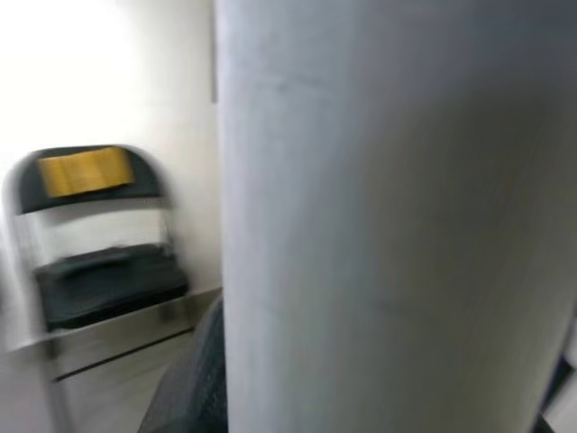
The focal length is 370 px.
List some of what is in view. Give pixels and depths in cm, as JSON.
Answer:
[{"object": "leg", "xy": [388, 225], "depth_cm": 4.4}]

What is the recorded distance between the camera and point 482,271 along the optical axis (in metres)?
0.046

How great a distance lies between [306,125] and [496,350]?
0.134ft

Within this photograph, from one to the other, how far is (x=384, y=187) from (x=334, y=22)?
1.9 cm

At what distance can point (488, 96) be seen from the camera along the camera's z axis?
0.133 ft

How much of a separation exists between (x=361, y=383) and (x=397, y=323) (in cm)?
1.1

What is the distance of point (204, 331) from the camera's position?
0.219 feet

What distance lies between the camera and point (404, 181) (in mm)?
42

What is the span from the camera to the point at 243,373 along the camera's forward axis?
0.186 ft

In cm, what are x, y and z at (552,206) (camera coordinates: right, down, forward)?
(3.3, -0.1, 4.6)

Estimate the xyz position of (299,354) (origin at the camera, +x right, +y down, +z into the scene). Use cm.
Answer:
(0.2, 2.0, 5.1)

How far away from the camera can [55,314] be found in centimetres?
85.0

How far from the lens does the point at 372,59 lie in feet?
0.132

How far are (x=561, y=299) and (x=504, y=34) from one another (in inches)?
1.48

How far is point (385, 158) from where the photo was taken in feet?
0.137
